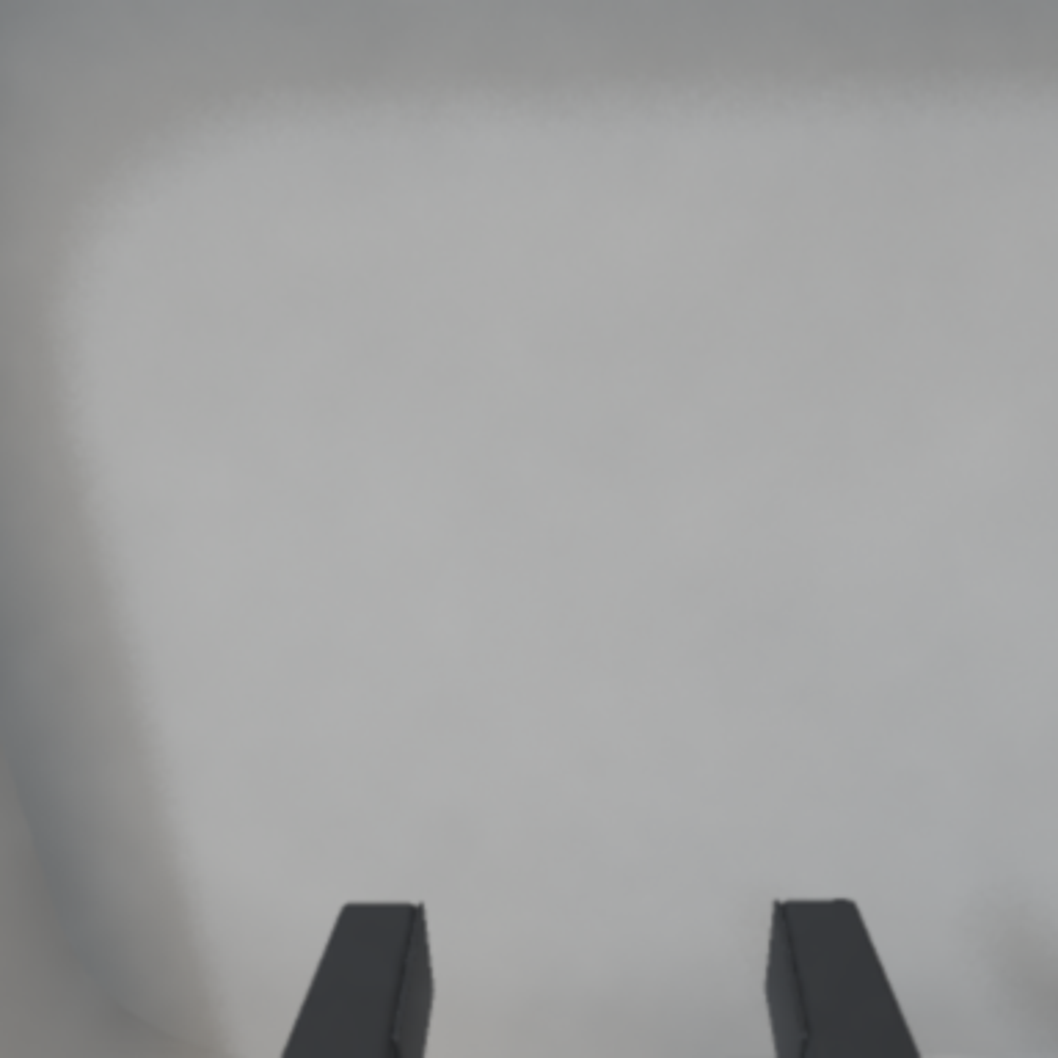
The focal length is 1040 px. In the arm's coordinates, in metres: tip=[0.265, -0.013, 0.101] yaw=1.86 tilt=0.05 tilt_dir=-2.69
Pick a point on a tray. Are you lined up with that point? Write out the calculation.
Tray: at (596, 516)
Going straight down, the gripper lands at: (600, 597)
Offset right in the picture ~ 0.000 m
Offset up in the picture ~ 0.015 m
Picture right, in the arm's axes = (cos(yaw), sin(yaw)) = (cos(1.86), sin(1.86)) = (-0.285, 0.958)
Picture up, in the arm's axes = (-sin(yaw), cos(yaw)) = (-0.958, -0.285)
Move = offset right * picture right + offset up * picture up = 0.000 * (-0.285, 0.958) + 0.015 * (-0.958, -0.285) = (-0.014, -0.004) m
Target = tip + move = (0.265, -0.013) + (-0.014, -0.004) = (0.251, -0.017) m
Distance to move = sqrt((-0.014)**2 + (-0.004)**2) = 0.015 m
Lined up (within 0.02 m)? 0.015 < 0.02, so yes
